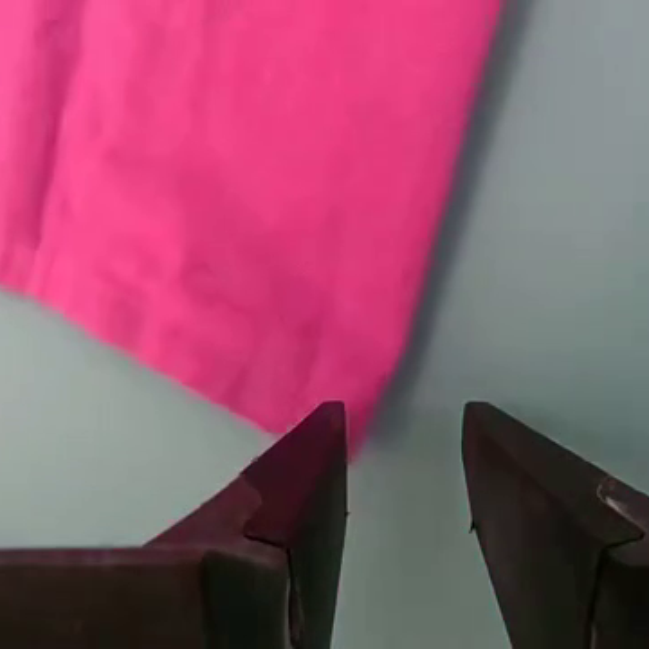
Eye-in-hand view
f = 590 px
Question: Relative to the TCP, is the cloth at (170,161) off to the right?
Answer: Nope

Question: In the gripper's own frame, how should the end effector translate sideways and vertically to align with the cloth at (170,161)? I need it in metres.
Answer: 0.051 metres to the left, 0.046 metres up

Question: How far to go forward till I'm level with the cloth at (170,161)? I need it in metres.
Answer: 0.040 metres

